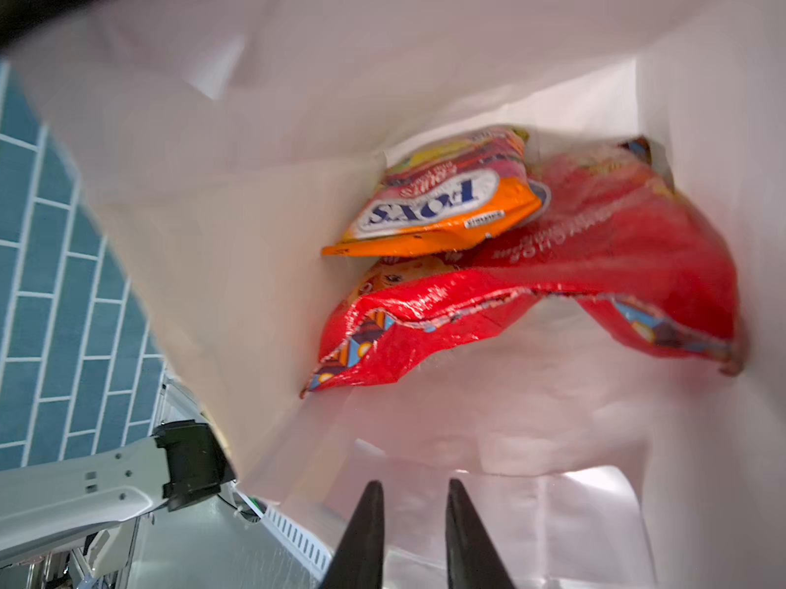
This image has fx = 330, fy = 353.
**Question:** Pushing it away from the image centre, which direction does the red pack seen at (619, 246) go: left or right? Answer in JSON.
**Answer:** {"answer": "right"}

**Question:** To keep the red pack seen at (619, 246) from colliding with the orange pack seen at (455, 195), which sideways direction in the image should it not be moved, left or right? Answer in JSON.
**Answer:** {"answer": "left"}

